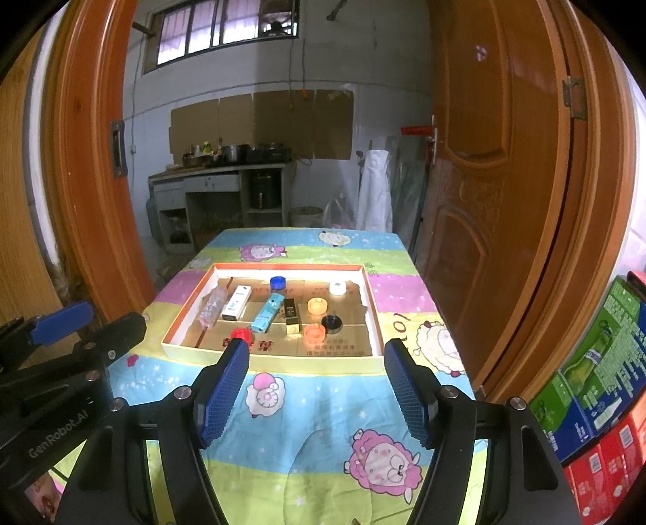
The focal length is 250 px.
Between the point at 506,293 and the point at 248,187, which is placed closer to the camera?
the point at 506,293

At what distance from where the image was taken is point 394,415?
0.794 ft

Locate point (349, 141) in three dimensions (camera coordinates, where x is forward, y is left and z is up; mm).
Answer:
(1990, -270, 1201)

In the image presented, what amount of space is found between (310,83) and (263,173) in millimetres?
979

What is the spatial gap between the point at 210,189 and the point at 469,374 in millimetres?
1955

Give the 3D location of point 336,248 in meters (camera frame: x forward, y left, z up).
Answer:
(0.622, -0.044, 0.069)

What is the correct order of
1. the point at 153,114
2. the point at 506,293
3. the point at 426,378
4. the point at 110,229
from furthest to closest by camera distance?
the point at 153,114 → the point at 506,293 → the point at 110,229 → the point at 426,378

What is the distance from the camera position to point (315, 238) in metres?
0.670

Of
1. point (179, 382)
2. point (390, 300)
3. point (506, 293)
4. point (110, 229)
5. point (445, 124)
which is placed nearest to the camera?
point (179, 382)

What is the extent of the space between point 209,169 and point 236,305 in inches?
65.01

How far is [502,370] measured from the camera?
1.697 feet

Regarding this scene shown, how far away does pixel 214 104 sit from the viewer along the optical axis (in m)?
1.796

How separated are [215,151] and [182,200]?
1.997ft

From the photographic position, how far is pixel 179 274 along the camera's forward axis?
0.495 meters

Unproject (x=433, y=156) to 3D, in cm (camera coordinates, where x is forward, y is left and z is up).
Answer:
(99.6, -54.7, 57.1)

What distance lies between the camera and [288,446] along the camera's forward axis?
0.693 feet

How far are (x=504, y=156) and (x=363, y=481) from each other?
2.415 ft

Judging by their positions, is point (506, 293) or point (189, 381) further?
point (506, 293)

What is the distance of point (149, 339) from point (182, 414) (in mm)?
348

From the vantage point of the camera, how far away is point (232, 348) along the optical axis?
0.106m

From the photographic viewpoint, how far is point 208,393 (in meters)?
0.075

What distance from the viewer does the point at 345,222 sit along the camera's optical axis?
1563mm

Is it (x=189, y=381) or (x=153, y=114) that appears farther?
(x=153, y=114)
